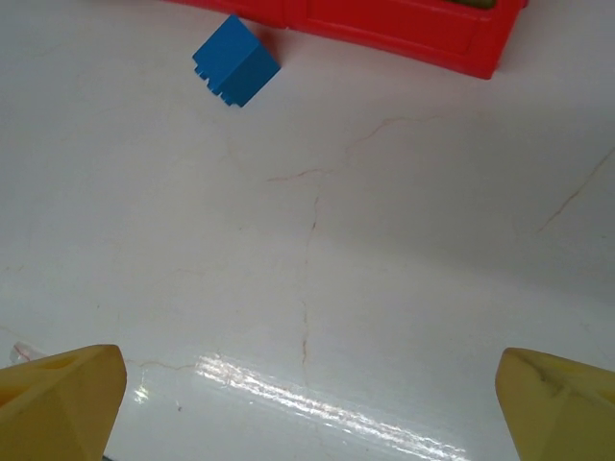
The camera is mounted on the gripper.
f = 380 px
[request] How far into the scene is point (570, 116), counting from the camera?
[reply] I'd estimate 0.195 m.
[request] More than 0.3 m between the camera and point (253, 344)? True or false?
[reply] false
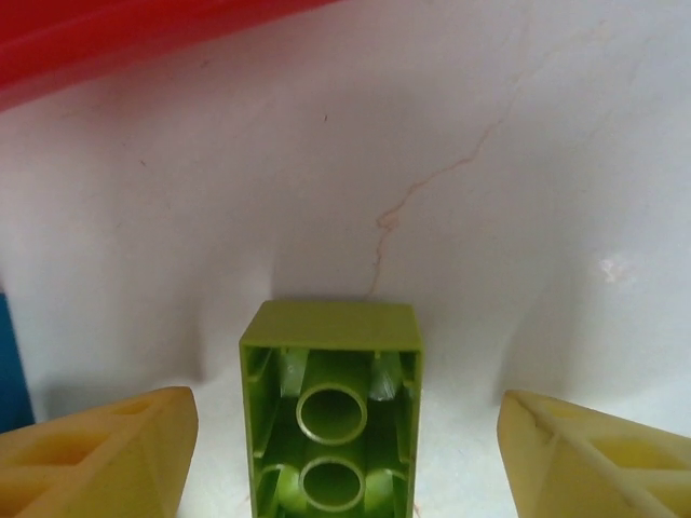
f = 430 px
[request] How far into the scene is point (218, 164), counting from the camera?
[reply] I'd estimate 0.087 m.
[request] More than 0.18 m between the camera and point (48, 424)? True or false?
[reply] false
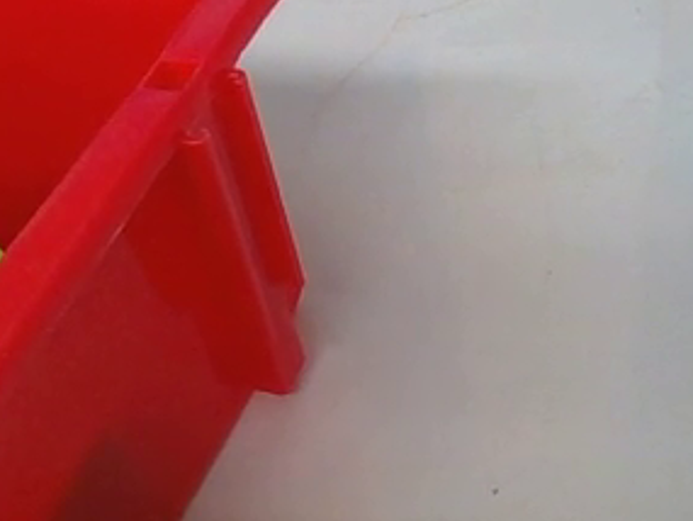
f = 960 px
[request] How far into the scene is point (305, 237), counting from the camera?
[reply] I'd estimate 0.236 m.
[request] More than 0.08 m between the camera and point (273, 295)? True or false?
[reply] true
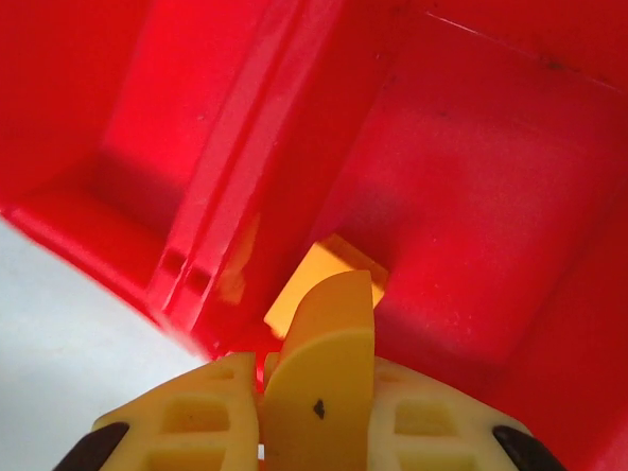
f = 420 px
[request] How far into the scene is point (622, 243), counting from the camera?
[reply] I'd estimate 0.135 m.
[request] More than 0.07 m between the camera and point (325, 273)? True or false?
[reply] true
